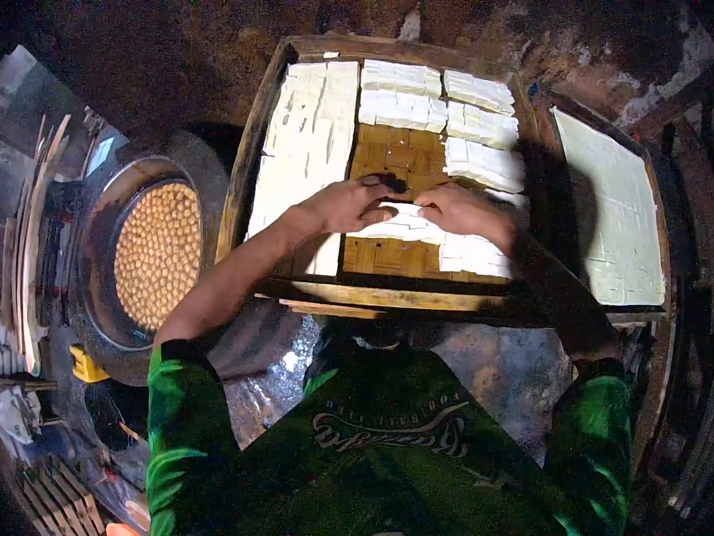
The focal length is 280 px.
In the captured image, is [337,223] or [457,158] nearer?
[337,223]

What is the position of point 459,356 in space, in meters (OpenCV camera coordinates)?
(0.565, 0.488, 1.389)

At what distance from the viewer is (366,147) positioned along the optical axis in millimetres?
495

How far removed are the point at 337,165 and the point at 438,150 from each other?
0.204m

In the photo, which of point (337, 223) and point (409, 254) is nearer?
point (337, 223)

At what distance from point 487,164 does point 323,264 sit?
1.196ft

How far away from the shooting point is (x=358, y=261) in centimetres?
46.4

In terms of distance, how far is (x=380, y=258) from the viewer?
46.3 cm

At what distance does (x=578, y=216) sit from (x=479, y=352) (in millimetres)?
1141

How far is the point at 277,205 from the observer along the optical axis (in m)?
0.460

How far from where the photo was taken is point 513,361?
55.93 inches

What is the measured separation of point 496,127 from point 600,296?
47.0cm

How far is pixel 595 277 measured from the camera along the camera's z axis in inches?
18.30

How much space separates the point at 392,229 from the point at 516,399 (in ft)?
5.283

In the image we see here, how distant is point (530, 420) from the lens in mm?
1381

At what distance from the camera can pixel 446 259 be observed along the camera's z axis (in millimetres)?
447

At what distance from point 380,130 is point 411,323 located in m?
1.034

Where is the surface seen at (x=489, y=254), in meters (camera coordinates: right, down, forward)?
(0.234, -0.024, 0.444)

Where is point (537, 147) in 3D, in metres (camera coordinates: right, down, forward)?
(0.401, -0.272, 0.474)

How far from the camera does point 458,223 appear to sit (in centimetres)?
36.1
